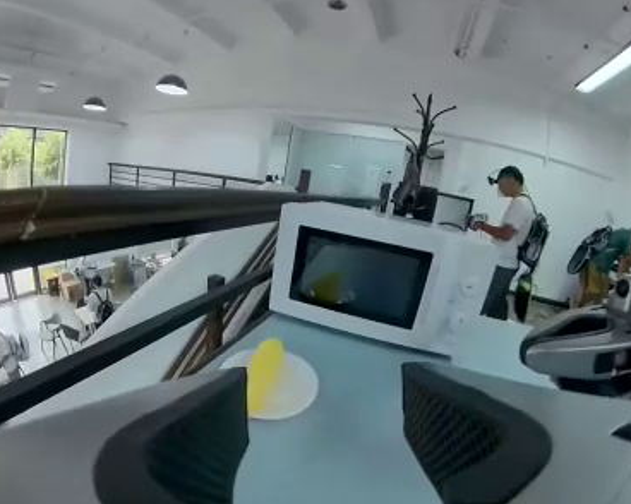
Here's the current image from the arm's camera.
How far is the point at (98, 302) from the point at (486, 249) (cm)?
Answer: 527 centimeters
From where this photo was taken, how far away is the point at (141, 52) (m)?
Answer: 3.82 meters
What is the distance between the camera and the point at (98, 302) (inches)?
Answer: 146 inches
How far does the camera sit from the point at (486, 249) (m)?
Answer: 0.41 meters
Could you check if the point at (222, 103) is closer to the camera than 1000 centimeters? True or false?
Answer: true
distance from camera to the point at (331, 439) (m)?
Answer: 0.30 meters
